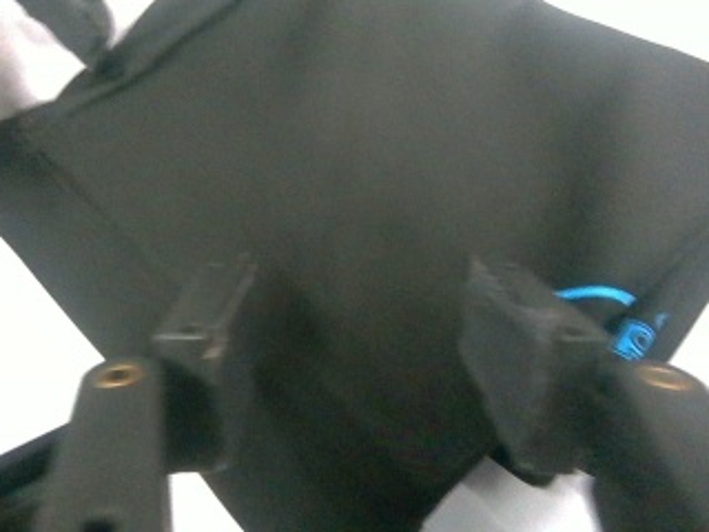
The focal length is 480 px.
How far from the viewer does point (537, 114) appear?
0.154m

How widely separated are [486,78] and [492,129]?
0.97 inches

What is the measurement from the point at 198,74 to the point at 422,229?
0.099 m

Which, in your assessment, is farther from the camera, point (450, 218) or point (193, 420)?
point (450, 218)

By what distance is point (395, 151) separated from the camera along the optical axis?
0.492 feet

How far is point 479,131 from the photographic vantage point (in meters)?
0.152

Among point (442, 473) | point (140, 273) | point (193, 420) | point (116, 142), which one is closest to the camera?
point (193, 420)

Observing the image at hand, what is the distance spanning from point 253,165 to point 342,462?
9.4 cm

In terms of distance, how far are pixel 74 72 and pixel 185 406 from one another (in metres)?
0.189

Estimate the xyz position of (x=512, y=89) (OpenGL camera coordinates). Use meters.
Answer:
(0.051, 0.057, -0.161)

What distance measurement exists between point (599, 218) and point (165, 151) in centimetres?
13.0

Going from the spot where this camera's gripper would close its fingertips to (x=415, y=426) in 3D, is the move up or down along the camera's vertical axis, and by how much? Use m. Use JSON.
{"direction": "down", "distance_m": 0.027}

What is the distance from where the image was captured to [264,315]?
0.399 feet

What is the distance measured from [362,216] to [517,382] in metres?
0.071

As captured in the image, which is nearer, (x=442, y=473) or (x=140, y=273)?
(x=442, y=473)

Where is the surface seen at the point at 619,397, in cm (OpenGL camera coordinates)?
(3.5, -1.7, -6.7)

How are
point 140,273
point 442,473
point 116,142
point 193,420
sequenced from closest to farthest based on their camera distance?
1. point 193,420
2. point 442,473
3. point 140,273
4. point 116,142

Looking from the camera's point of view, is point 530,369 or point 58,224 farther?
point 58,224

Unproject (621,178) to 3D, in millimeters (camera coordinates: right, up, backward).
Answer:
(71, 24, -136)

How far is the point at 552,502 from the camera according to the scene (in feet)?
0.350

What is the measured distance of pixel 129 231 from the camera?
136 mm

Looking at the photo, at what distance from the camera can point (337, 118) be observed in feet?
0.522

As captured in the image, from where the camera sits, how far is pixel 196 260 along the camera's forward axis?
0.131m

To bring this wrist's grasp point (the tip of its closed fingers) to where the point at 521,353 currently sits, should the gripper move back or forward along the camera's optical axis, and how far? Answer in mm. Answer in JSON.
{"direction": "back", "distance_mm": 36}

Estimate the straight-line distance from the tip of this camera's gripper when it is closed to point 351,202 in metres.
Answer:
0.036

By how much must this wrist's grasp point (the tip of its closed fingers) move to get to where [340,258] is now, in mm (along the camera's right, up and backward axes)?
(-2, 8, -16)

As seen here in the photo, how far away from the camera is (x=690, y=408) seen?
0.064 meters
